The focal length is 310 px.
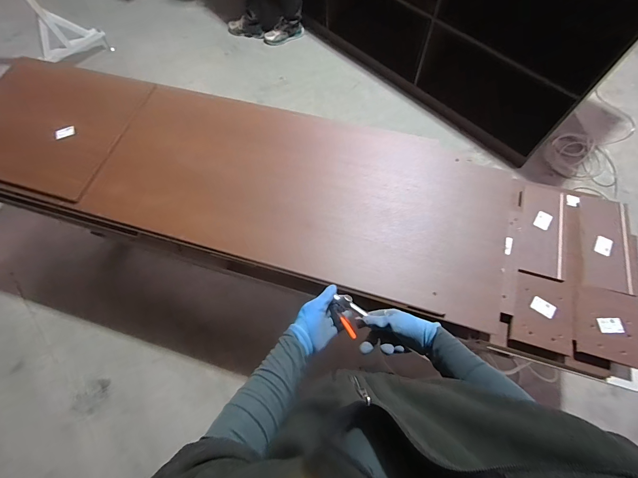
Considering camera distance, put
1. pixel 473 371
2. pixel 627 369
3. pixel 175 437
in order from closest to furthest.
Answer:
pixel 473 371 < pixel 627 369 < pixel 175 437

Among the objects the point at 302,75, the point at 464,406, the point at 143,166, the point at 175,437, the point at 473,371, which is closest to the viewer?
the point at 464,406

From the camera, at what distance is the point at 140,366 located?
143.4cm

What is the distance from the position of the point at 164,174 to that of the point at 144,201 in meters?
0.124

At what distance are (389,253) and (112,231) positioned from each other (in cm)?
99.0

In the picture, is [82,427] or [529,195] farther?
[82,427]

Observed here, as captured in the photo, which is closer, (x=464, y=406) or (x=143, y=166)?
(x=464, y=406)

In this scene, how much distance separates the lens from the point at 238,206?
43.88 inches

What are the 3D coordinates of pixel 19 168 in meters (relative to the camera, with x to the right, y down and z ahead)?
(-1.119, -0.262, 1.163)

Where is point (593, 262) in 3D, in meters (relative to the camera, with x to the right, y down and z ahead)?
(0.891, 0.075, 1.011)

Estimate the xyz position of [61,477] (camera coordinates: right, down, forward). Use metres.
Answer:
(-1.074, 0.997, 1.298)

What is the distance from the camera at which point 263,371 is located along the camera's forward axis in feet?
1.604

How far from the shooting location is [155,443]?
1.346m

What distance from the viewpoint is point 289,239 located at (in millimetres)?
1065

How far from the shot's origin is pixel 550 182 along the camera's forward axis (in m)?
1.870

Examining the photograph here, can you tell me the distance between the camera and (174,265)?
1698mm

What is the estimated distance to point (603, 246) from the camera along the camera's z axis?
1.020 meters

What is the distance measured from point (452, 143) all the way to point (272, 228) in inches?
51.26

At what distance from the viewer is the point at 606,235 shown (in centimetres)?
102.6

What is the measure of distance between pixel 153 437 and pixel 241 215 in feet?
3.546

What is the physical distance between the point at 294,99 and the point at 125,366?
6.076 feet

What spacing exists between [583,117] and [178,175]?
2.638 m

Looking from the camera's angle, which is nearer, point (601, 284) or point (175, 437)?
point (601, 284)
